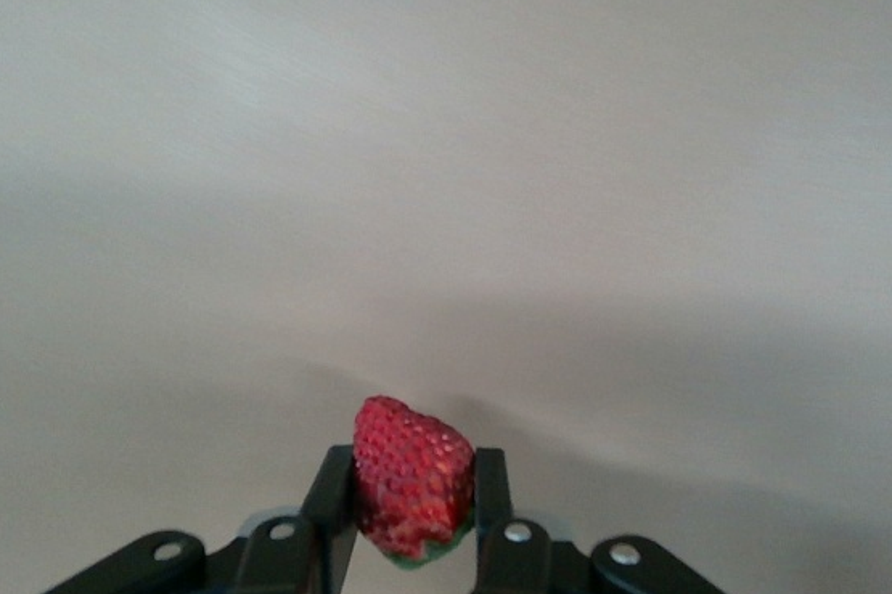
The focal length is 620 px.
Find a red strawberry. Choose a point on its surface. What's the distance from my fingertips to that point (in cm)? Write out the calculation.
Where the fingertips would meet: at (419, 485), depth ≈ 16.4 cm
Red strawberry: at (415, 461), depth ≈ 14.2 cm
Forward = object depth - fingertip depth = 14.2 - 16.4 = -2.2 cm
Right of the fingertips ≈ 0.1 cm
Down from the fingertips ≈ -1.4 cm
Straight-line distance = √(forward² + right² + down²) = √((-2.2)² + 0.1² + (-1.4)²) = 2.6 cm
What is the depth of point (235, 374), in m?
0.200
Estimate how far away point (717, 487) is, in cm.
19.2
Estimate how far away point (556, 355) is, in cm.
19.3
